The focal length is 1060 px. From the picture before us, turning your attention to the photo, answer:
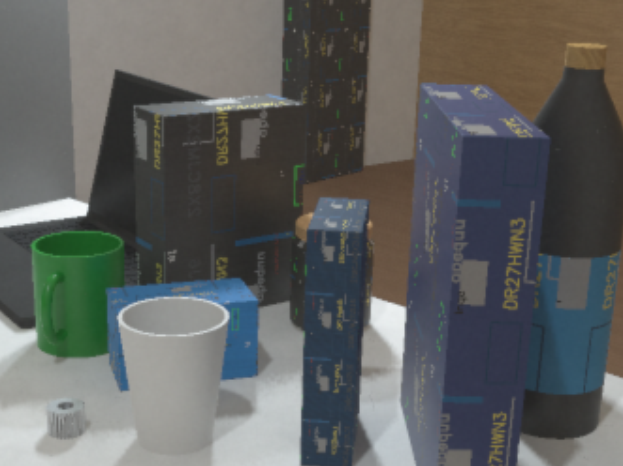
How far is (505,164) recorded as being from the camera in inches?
25.44

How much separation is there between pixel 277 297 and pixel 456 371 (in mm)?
472

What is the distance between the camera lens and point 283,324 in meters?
1.084

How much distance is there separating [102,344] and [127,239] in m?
0.332

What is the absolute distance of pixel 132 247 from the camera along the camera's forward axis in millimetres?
1276

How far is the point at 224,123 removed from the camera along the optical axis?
1.045 metres

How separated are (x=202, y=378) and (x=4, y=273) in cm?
46.1

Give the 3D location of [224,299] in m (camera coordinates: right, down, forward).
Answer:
(-0.076, 0.059, 0.935)

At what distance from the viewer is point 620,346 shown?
265.4 centimetres

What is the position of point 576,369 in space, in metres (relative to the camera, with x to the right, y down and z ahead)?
(0.211, 0.109, 0.841)

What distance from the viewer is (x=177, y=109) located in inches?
40.90

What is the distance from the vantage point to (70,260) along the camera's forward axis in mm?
958

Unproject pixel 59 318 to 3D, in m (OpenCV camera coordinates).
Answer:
(-0.232, 0.079, 0.975)

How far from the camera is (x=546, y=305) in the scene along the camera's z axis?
0.829m

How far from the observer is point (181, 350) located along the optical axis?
77.7cm
